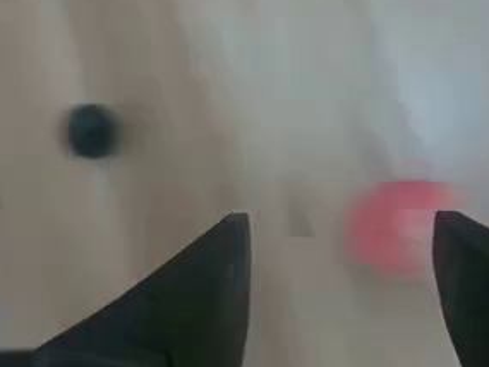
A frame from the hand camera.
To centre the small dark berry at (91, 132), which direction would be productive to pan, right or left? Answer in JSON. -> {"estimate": "left"}
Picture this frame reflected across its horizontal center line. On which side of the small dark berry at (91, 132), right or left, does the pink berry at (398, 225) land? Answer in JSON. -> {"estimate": "right"}
